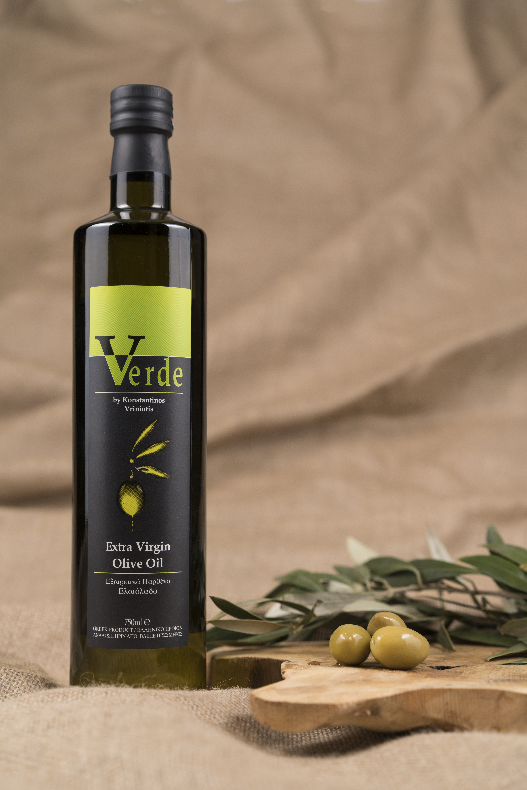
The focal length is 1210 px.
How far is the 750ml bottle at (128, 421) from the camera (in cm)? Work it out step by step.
Edge pixels: (136, 84), (136, 684)
Real span ≈ 32.0 cm
Apparent span = 684 - 84 = 600 px
Distance = focal length · real span / apparent span = 1210 · 32.0 / 600 = 64.5 cm
